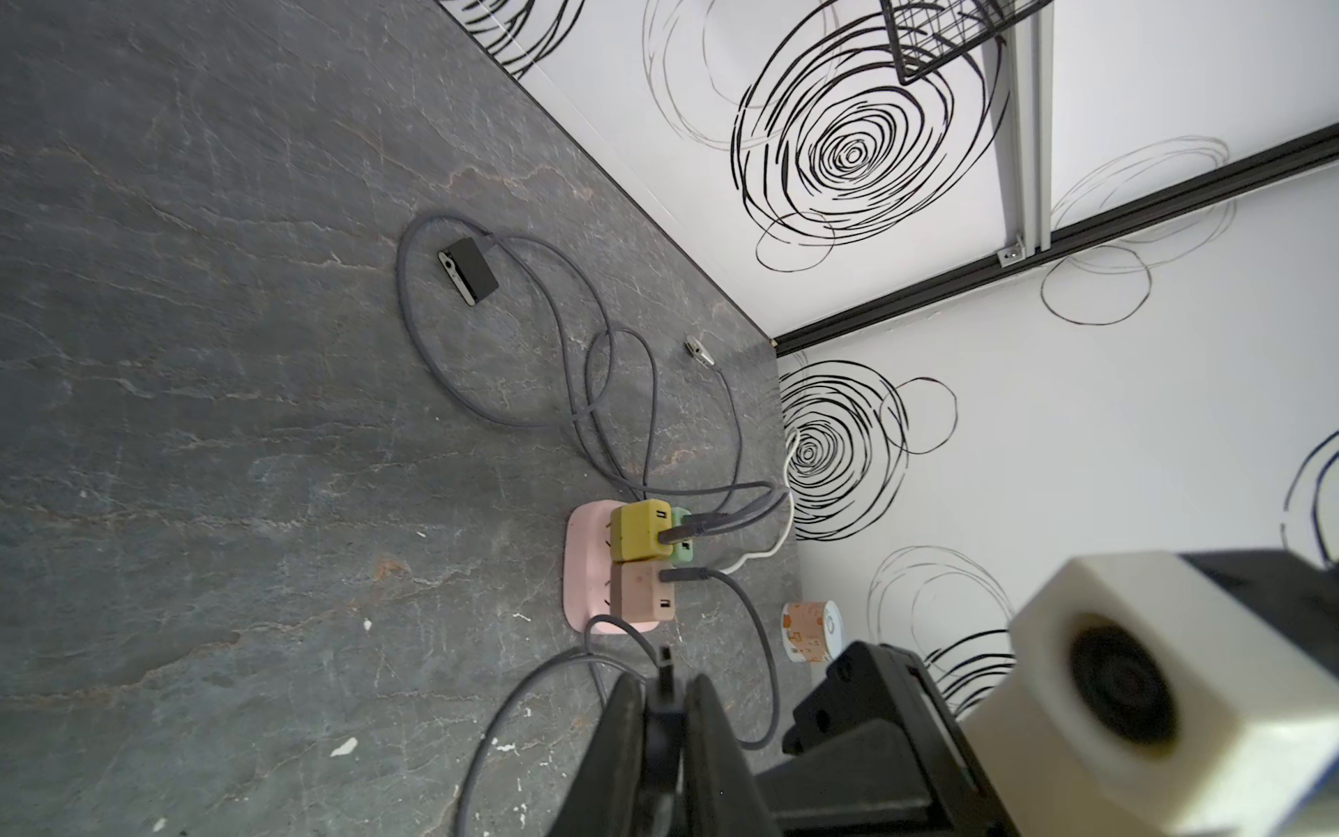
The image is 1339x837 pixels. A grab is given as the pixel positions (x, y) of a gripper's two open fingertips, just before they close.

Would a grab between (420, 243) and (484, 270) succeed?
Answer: No

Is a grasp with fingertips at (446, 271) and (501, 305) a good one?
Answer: No

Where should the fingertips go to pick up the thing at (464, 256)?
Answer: [[441, 234], [490, 314]]

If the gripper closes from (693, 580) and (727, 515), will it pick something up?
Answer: No

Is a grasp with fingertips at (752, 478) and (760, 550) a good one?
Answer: No

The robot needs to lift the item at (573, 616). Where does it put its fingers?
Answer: [[713, 495], [719, 550]]

